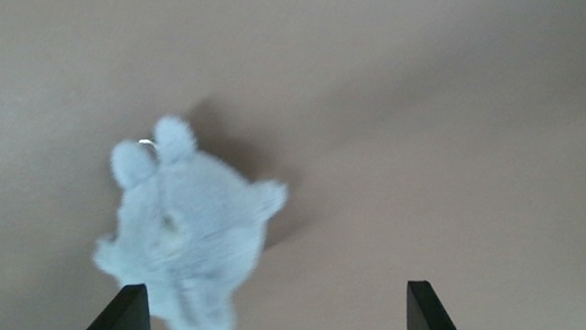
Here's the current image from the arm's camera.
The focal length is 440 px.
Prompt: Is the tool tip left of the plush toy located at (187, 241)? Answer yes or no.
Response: no

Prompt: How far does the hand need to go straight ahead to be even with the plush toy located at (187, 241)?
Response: about 90 mm

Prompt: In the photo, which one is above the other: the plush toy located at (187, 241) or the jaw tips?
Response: the plush toy located at (187, 241)

